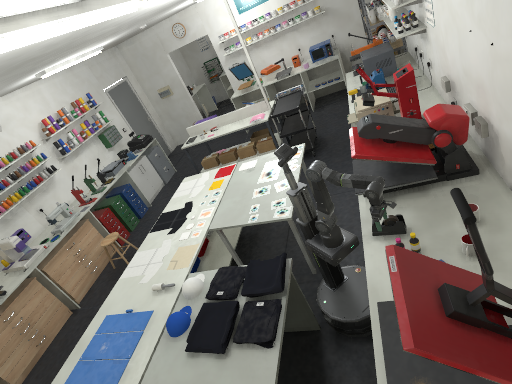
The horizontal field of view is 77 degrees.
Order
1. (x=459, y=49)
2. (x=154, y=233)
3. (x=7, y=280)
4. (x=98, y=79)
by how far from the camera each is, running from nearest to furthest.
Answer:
1. (x=459, y=49)
2. (x=154, y=233)
3. (x=7, y=280)
4. (x=98, y=79)

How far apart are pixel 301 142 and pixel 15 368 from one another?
189.05 inches

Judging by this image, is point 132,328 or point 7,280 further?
point 7,280

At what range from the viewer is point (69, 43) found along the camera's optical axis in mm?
2594

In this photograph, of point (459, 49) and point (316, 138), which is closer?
point (459, 49)

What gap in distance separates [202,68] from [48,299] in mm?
8068

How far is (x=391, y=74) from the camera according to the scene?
4.181 meters

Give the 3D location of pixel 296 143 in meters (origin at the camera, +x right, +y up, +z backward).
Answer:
(0.682, 0.817, -5.445)

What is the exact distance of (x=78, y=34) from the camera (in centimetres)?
233.8

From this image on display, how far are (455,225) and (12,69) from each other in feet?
10.661

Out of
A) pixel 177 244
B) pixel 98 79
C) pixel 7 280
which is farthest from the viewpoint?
pixel 98 79

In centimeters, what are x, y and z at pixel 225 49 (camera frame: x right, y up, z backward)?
(-64.2, 300.1, -680.9)

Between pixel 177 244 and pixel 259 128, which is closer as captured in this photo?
pixel 177 244

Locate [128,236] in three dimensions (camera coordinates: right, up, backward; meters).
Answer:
(-2.188, -0.764, -5.549)

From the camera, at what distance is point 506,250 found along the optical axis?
1.697m

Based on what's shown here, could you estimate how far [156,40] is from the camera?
23.428ft

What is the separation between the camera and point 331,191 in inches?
166.17

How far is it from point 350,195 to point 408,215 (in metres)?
1.833

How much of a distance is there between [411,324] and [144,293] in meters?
2.222

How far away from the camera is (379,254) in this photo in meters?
2.011

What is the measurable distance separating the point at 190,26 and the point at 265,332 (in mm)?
6721

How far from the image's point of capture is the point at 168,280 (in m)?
2.709

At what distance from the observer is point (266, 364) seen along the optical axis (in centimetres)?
176.2
